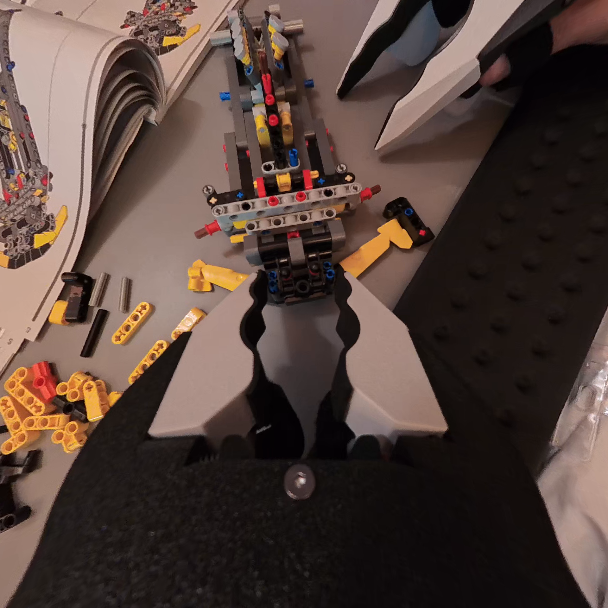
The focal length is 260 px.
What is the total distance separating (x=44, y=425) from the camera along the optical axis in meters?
0.15

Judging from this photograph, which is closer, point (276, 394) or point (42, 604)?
point (42, 604)

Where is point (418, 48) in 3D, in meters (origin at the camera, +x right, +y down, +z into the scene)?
(0.086, -0.191, 0.191)

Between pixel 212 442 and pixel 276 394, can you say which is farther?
pixel 276 394

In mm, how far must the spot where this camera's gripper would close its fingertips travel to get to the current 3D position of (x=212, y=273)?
60

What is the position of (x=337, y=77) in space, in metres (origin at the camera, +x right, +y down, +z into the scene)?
(0.026, -0.181, 0.204)

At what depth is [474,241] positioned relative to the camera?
6.05 inches

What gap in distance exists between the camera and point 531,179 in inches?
6.31

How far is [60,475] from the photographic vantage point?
15.0 centimetres

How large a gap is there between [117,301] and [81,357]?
0.04m

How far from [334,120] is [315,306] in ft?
0.48

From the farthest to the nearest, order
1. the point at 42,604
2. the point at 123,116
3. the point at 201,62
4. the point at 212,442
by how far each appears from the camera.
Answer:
the point at 201,62 → the point at 123,116 → the point at 212,442 → the point at 42,604

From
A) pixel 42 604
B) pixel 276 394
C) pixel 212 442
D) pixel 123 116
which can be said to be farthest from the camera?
pixel 123 116

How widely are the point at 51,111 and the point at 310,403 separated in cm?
24.0

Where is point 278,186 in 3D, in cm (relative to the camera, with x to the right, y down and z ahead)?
(-1.5, -7.0, 15.3)

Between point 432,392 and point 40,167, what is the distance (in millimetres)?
258

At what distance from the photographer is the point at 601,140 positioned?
16.4 centimetres

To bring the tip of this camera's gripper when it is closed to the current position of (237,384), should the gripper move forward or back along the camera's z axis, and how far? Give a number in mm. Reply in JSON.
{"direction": "back", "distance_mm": 79}

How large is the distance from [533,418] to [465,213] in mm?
122

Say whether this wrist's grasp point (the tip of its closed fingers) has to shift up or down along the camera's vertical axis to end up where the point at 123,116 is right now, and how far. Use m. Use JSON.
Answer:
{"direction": "up", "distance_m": 0.117}

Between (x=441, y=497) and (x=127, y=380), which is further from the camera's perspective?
(x=127, y=380)

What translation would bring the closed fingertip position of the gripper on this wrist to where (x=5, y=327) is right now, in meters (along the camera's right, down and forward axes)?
(-0.195, 0.030, 0.013)

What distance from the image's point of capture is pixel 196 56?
20.6 cm

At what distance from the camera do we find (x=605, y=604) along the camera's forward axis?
0.421 ft

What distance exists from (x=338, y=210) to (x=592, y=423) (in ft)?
0.65

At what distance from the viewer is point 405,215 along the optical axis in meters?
0.16

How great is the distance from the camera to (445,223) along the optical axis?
6.96 inches
